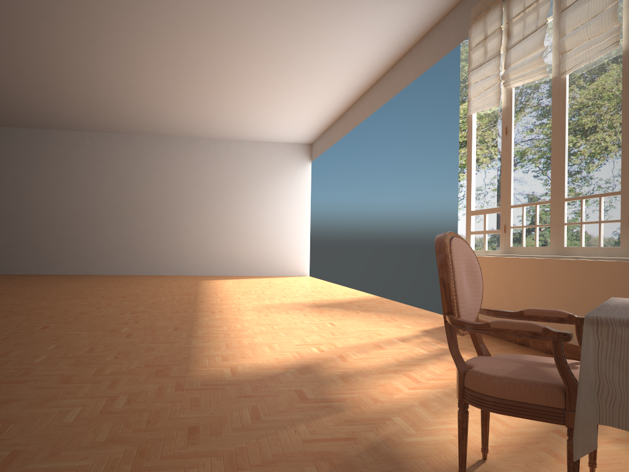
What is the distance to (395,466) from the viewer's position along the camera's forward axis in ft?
7.05

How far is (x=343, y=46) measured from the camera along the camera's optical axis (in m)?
8.48

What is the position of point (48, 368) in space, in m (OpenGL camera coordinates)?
(-1.82, -0.86, -3.73)

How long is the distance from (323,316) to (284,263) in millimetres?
9490

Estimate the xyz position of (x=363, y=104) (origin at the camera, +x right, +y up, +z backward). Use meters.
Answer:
(1.00, 2.79, -11.03)

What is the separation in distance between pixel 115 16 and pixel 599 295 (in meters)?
6.95

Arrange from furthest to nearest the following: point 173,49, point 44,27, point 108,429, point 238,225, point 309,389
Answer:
1. point 238,225
2. point 173,49
3. point 44,27
4. point 309,389
5. point 108,429

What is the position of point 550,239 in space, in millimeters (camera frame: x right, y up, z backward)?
(2086, 29, -4822)

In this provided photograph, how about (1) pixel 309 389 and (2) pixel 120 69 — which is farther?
(2) pixel 120 69

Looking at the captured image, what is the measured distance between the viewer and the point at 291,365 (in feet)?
12.9

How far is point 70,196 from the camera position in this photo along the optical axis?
15.1m

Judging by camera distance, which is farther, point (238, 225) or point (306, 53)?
point (238, 225)

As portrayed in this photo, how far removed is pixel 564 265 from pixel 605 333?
3.12 metres

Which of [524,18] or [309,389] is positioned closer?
[309,389]

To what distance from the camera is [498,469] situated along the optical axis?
6.99 ft

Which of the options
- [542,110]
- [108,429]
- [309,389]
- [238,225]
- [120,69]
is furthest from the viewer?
[238,225]

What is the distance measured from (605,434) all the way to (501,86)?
13.3 feet

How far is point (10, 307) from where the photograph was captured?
7.19 m

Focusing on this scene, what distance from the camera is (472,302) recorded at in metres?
2.14

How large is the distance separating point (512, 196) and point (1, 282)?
35.5 feet

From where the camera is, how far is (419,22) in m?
7.54

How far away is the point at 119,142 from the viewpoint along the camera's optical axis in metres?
15.4

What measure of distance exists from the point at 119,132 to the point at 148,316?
10166 millimetres
